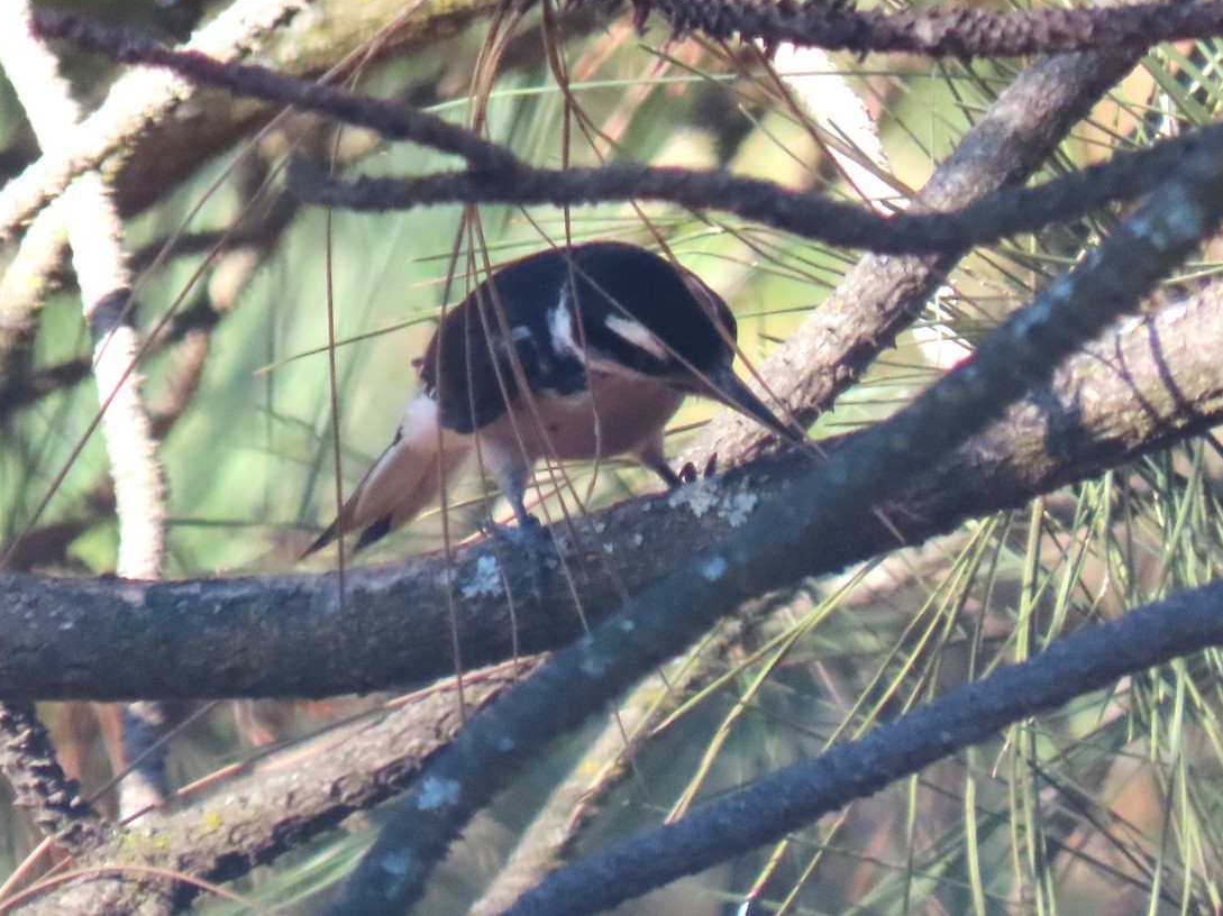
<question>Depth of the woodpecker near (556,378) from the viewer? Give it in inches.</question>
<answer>About 24.4in.</answer>
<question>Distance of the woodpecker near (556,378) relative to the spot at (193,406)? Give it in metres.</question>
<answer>My estimate is 0.135m.</answer>
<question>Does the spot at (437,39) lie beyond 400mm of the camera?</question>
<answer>yep</answer>
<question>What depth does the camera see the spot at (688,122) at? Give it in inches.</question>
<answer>The depth is 26.5in.</answer>
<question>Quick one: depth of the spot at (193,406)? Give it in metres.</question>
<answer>0.671m or so.</answer>
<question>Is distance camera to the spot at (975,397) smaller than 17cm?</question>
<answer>nope</answer>
